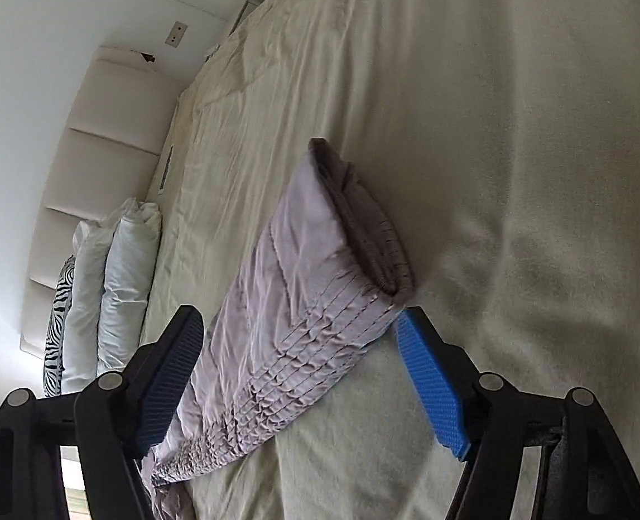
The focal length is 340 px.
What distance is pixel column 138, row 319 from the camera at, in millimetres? approximately 926 millimetres
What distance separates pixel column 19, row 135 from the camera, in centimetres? approximately 128.5 centimetres
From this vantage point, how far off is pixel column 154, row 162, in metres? approximately 1.612 metres
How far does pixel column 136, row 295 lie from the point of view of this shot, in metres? approximately 0.907 metres
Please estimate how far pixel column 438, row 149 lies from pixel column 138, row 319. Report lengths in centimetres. approximately 100.6 centimetres
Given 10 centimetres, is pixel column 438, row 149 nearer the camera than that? no
